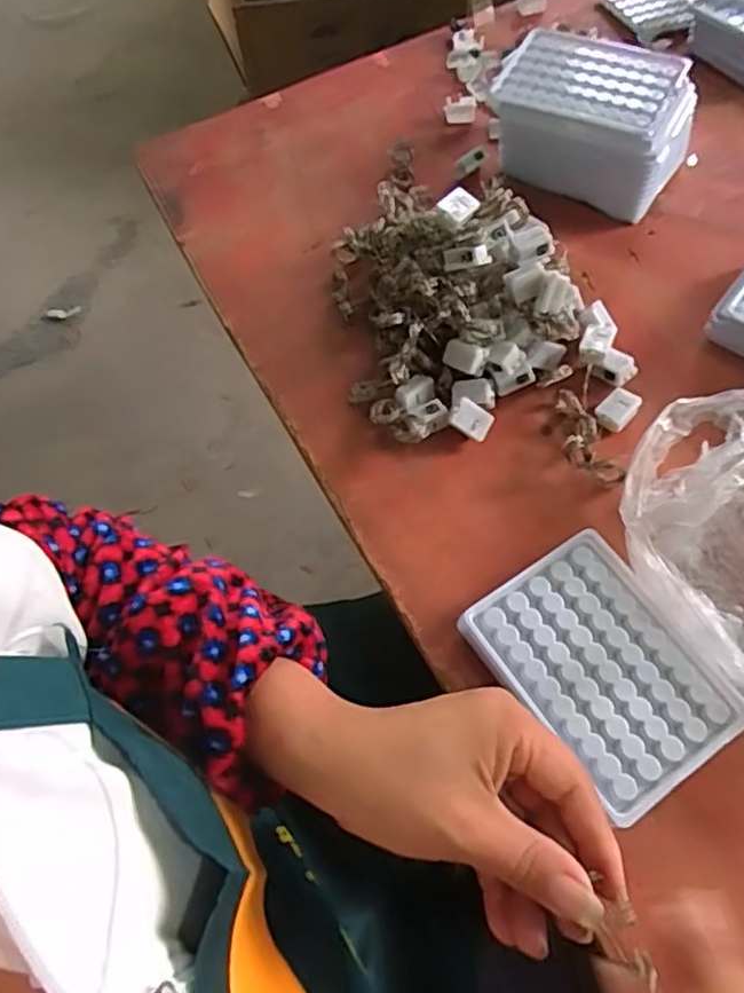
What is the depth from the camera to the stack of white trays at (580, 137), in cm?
57.4
